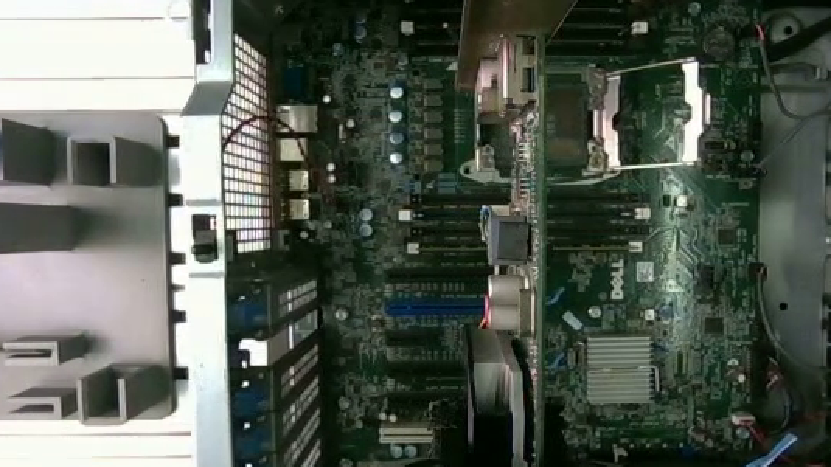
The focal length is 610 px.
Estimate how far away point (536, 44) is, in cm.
13.2
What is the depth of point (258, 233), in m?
0.339
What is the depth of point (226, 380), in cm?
24.9
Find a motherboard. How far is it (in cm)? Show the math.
Location: (631, 165)
Edges: (291, 229), (755, 229)
Size in the image = 755 - 291 = 464 px
Actual size ≈ 30.0 cm
Distance from the camera = focal length · actual size / size in the image = 610 · 30.0 / 464 = 39.4 cm
